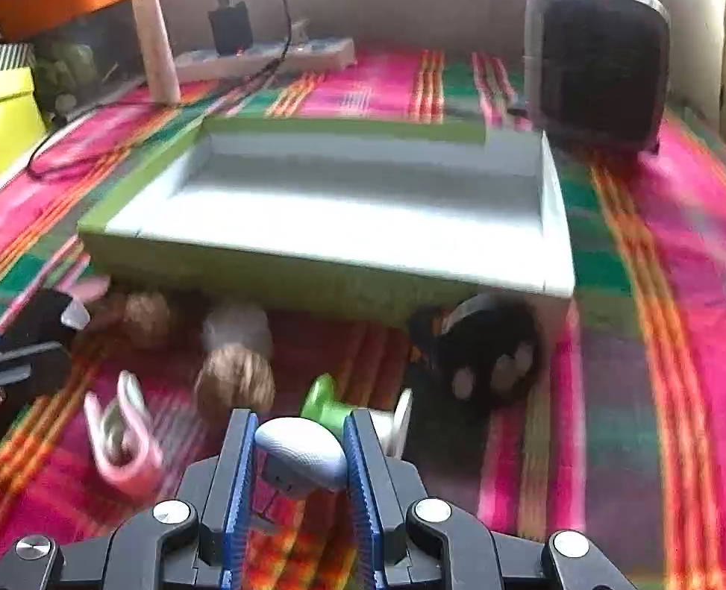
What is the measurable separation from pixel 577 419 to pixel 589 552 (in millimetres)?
103

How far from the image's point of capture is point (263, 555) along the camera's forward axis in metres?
0.127

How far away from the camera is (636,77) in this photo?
26.7 cm

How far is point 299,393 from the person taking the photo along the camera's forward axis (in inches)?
6.85

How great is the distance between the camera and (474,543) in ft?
0.230

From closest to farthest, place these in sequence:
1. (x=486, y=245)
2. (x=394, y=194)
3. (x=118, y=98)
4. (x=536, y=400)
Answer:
(x=536, y=400)
(x=486, y=245)
(x=394, y=194)
(x=118, y=98)

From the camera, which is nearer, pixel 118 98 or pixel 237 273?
pixel 237 273

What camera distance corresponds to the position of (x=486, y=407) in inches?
6.37

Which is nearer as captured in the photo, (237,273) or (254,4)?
(237,273)

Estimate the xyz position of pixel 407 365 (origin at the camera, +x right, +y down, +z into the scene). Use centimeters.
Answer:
(1.8, 2.8, 18.2)

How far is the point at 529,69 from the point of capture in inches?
12.28

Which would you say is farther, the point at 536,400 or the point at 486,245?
the point at 486,245

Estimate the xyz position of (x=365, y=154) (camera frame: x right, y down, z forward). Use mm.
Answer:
(3, -94, 298)

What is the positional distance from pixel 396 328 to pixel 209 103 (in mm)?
369

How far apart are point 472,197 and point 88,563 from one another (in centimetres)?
25.9

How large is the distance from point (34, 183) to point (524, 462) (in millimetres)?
447

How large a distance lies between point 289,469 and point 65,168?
394mm

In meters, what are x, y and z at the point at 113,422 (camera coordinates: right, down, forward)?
(-0.091, 0.048, 0.148)

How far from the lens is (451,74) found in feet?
1.537

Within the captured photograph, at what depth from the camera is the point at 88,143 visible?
1.292 ft

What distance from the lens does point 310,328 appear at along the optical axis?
0.650 feet

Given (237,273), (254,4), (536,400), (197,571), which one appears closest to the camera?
(197,571)

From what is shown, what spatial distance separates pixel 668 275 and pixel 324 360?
7.61 inches
